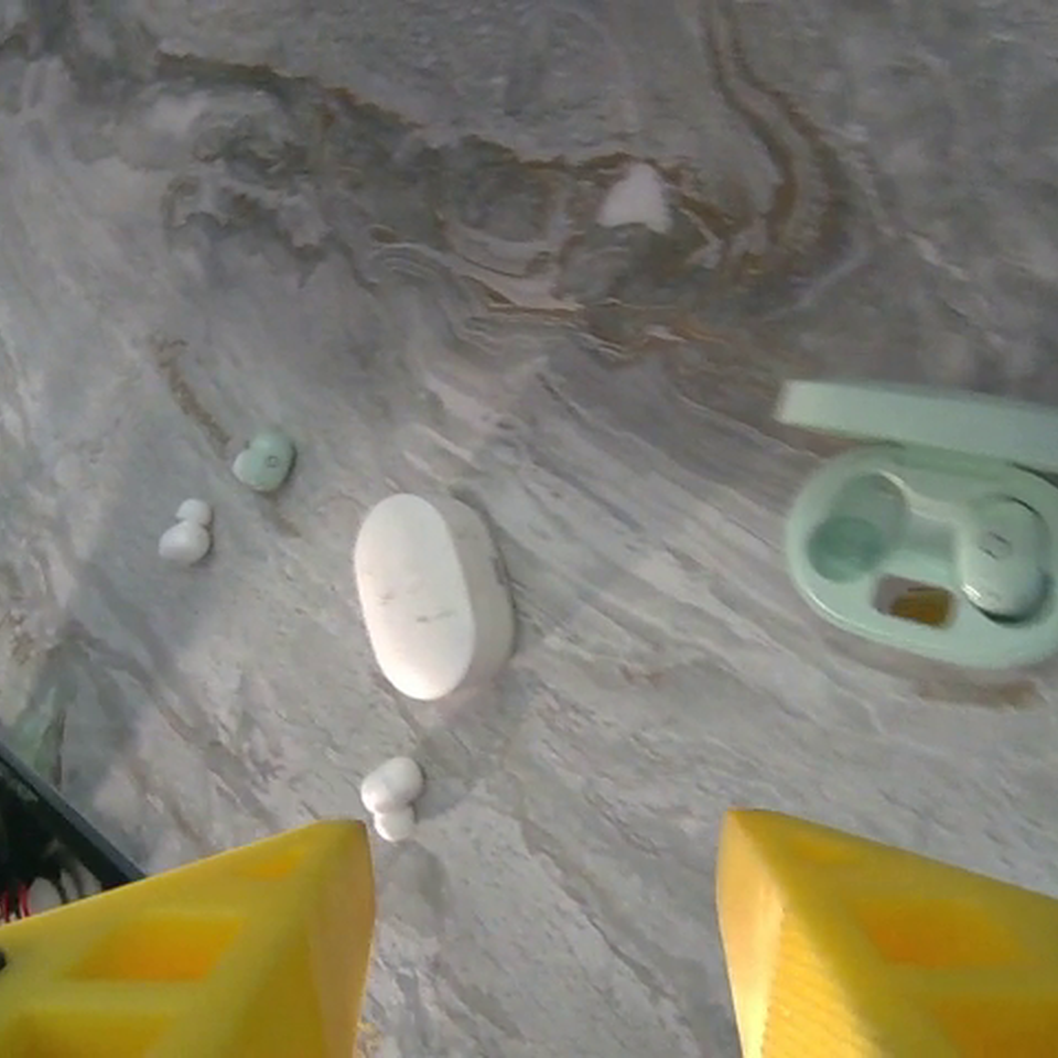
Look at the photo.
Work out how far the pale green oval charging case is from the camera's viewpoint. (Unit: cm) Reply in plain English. Approximately 18.0 cm.
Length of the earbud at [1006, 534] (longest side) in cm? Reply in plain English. Best guess, 2.3 cm.
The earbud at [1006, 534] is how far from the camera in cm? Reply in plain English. Roughly 16.2 cm.
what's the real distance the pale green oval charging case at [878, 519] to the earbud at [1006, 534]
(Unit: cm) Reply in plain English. Just about 2.5 cm.
